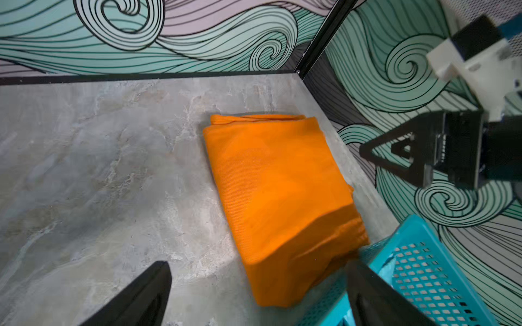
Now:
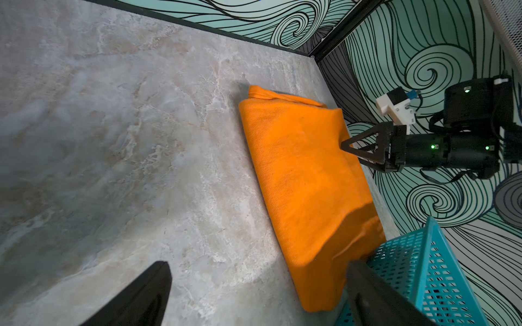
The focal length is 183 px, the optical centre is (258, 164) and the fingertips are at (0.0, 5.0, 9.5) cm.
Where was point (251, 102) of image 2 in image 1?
[210, 128]
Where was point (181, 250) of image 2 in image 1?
[144, 249]
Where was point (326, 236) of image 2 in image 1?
[284, 238]
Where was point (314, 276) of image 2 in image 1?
[268, 274]
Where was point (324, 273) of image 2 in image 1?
[280, 272]
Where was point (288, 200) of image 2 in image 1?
[243, 207]
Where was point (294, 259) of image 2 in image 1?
[246, 258]
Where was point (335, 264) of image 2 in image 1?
[298, 264]
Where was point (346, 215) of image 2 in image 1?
[315, 218]
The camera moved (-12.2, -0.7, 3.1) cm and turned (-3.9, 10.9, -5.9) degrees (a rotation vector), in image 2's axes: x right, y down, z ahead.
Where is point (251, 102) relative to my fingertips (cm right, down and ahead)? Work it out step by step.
Match in image 1: (210, 128)
Lens distortion: small
Without the rotation = (210, 128) rotated by (3.9, -10.9, 5.9) degrees = (174, 105)
Disparity in x = 174 - 251 = -77 px
Pixels from centre = 174 - 258 = -84 px
Depth = (focal length × move right - pixels from centre × move ahead) / disparity = (183 × (-12.2) - (-84) × 3.1) / (-77) = (-2232.6 - (-260.4)) / (-77) = -1972.2 / (-77) = 25.6 cm
Right of the camera ≈ -0.9 cm
Down from the camera ≈ -8.1 cm
From the fingertips = (right, down, depth) - fingertips = (-0.9, -8.1, 25.6) - (0.0, 5.0, 9.5) = (-0.9, -13.1, 16.1) cm
If I closed now, would that point be between the fingertips? no
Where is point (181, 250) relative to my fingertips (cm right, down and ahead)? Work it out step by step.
Match in image 1: (144, 249)
Lens distortion: small
Without the rotation = (144, 249) rotated by (3.9, -10.9, 5.9) degrees = (84, 231)
Disparity in x = 84 - 181 = -97 px
Pixels from centre = 84 - 258 = -174 px
Depth = (focal length × move right - pixels from centre × move ahead) / disparity = (183 × (-12.2) - (-174) × 3.1) / (-97) = (-2232.6 - (-539.4)) / (-97) = -1693.2 / (-97) = 17.5 cm
Right of the camera ≈ -7.3 cm
Down from the camera ≈ 7.7 cm
From the fingertips = (right, down, depth) - fingertips = (-7.3, 7.7, 17.5) - (0.0, 5.0, 9.5) = (-7.3, 2.7, 8.0) cm
If I closed now, would that point be between the fingertips? no
